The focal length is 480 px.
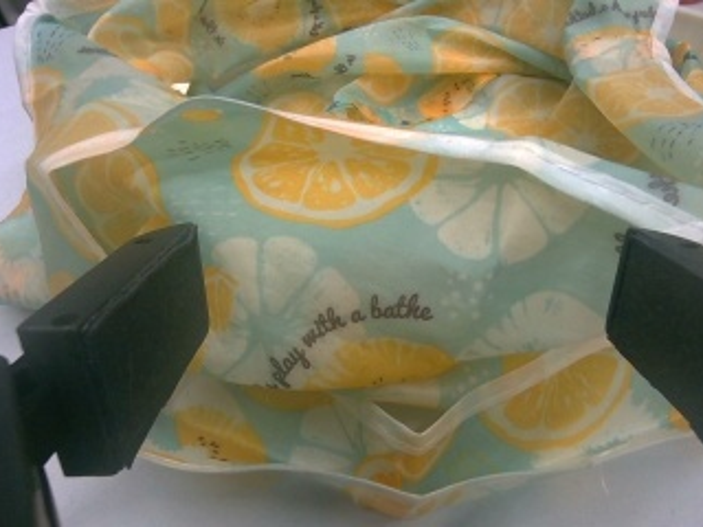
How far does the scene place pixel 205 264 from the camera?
0.113 meters

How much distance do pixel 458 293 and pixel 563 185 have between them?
3.1cm

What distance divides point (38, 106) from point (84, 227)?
0.189 feet

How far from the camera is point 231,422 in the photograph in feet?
0.444

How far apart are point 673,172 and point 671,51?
0.114m

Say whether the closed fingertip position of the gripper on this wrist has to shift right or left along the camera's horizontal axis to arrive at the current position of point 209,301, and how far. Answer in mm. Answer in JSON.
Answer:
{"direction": "left", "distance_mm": 44}

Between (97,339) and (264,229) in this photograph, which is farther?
(264,229)

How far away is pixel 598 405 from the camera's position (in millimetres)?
132

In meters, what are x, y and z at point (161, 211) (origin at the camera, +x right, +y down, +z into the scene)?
(-0.046, -0.013, 0.119)

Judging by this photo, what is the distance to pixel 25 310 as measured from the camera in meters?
0.172

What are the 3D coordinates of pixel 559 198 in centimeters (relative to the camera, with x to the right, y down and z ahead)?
(4.5, -1.4, 10.1)

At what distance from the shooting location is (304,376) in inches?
4.32

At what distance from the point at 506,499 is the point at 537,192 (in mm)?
81

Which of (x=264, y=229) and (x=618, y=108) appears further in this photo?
(x=618, y=108)

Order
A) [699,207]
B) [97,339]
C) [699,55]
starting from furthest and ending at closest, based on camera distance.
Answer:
[699,55], [699,207], [97,339]

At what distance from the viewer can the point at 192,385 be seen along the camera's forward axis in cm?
13.8

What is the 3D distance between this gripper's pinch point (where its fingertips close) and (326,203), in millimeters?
19

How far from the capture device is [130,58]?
175mm

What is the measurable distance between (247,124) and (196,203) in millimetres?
24

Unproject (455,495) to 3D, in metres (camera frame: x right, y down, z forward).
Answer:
(0.024, 0.053, 0.108)

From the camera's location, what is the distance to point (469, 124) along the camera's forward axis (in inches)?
9.38

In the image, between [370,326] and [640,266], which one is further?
[370,326]

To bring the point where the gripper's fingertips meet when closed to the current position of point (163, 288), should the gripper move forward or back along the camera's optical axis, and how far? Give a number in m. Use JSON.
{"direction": "back", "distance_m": 0.024}

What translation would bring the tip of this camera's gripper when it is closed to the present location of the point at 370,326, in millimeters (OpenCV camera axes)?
(-6, 19, 0)

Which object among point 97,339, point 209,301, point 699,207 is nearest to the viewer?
point 97,339

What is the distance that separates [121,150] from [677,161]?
0.147 meters

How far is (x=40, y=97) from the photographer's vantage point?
152 millimetres
